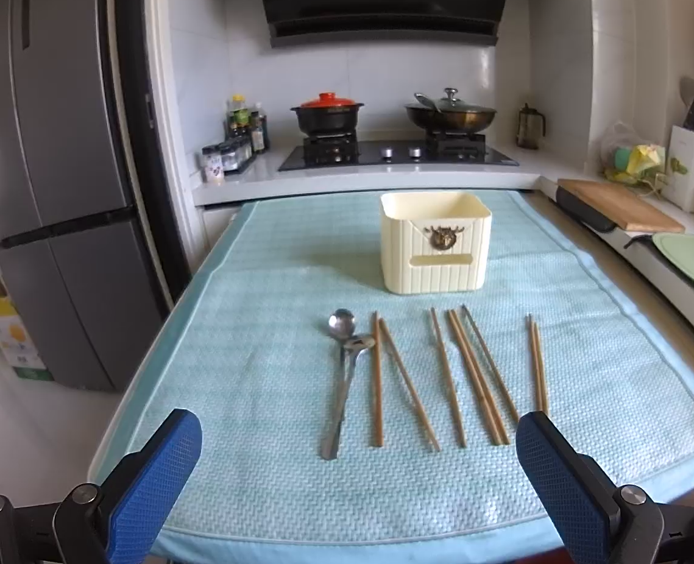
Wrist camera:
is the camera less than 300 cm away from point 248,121 Yes
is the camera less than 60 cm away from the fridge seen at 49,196 No
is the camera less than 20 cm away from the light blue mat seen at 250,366 No
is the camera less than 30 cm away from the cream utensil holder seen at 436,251 No
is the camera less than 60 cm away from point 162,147 No
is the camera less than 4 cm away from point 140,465 No
